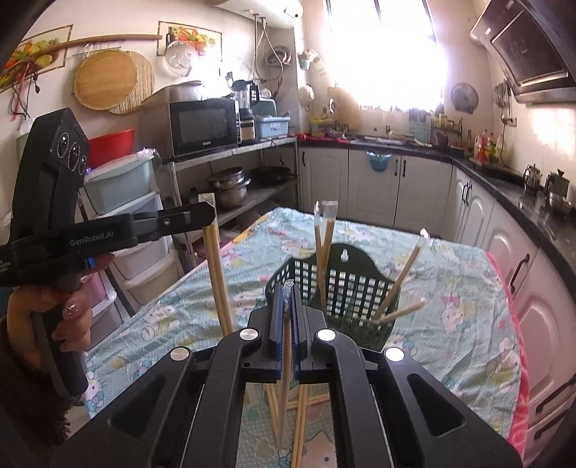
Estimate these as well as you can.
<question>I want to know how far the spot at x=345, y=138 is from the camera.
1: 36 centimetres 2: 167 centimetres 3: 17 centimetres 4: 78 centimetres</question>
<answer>2</answer>
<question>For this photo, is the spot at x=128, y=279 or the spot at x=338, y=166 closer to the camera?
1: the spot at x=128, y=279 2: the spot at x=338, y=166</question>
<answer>1</answer>
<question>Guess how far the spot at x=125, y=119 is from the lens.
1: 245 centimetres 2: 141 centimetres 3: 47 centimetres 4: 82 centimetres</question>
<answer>4</answer>
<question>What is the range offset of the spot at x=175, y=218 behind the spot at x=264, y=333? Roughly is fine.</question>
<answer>5 centimetres.</answer>
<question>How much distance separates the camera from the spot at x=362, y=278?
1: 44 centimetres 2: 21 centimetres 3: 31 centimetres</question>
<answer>3</answer>
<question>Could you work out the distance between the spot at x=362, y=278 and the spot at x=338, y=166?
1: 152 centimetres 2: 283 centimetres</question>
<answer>1</answer>
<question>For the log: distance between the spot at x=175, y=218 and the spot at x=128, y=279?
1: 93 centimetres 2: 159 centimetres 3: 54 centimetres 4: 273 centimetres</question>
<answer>1</answer>
